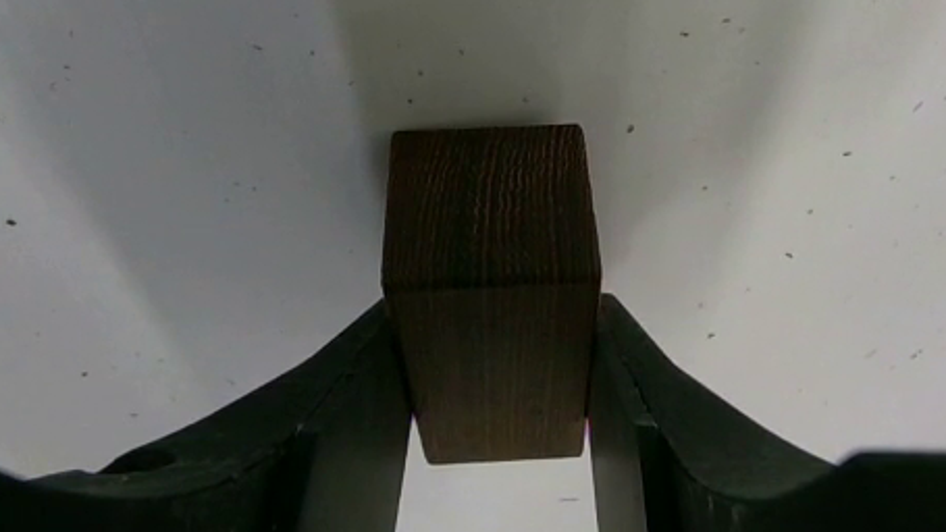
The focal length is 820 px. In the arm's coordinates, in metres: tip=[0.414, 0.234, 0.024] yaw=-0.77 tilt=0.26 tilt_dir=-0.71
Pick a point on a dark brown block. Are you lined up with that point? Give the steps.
Dark brown block: pixel (493, 260)
Going straight down, the gripper lands at: (499, 306)
Gap right in the image ≈ -0.003 m
Gap up in the image ≈ 0.036 m
Image right, in the arm's axes = (cos(yaw), sin(yaw)) = (cos(-0.77), sin(-0.77)) = (0.718, -0.696)
Image up, in the arm's axes = (-sin(yaw), cos(yaw)) = (0.696, 0.718)
Move = gap right * image right + gap up * image up = -0.003 * (0.718, -0.696) + 0.036 * (0.696, 0.718) = (0.023, 0.028) m
Target = tip + move = (0.414, 0.234) + (0.023, 0.028) = (0.437, 0.262) m
Length of the move = sqrt(0.023^2 + 0.028^2) = 0.036 m
Lined up (within 0.02 m)? 0.036 >= 0.02, so no
